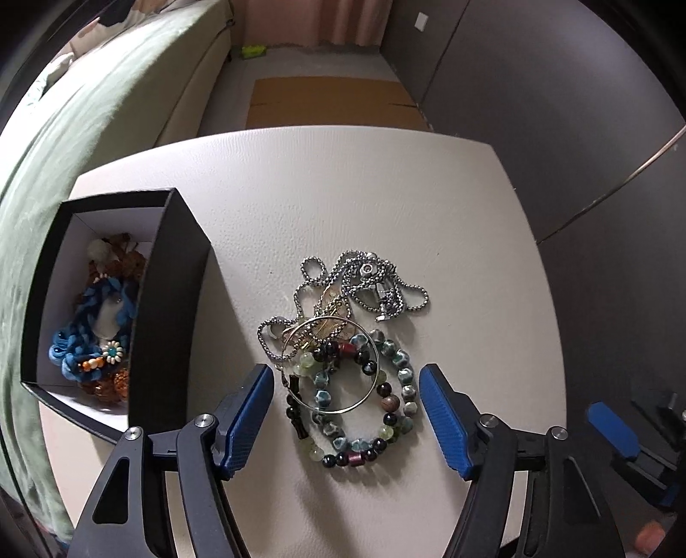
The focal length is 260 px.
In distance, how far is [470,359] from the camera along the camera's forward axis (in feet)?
0.489

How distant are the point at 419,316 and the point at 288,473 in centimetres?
11.8

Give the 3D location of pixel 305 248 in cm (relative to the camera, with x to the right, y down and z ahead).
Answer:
(-2.4, -3.0, 15.5)

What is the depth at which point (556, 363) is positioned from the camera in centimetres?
15.3

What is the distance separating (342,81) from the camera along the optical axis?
2.803 ft

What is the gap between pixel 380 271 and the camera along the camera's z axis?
0.147 metres

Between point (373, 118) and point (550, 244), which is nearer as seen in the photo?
point (550, 244)

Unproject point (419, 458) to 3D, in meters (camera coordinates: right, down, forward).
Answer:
(0.043, 0.093, 0.129)

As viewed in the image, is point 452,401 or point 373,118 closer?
point 452,401

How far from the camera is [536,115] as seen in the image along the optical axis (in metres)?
0.368

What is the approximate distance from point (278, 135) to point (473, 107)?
726 mm

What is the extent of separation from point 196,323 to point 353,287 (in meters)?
0.093

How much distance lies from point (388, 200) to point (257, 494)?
0.663ft

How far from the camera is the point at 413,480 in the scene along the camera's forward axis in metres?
0.125

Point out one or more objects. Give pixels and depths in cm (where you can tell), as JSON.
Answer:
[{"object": "black box", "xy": [172, 301], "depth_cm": 10.6}, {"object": "green-covered sofa", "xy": [86, 150]}, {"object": "white table", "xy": [343, 193], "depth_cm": 16.8}, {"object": "silver ball chain", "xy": [365, 283]}, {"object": "thin metal hoop", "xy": [339, 365]}, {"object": "dark cabinet wall", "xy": [536, 107]}]

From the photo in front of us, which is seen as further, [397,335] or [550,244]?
[550,244]

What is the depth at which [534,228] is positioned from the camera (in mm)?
484

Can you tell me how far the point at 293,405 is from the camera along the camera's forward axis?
12.9 cm
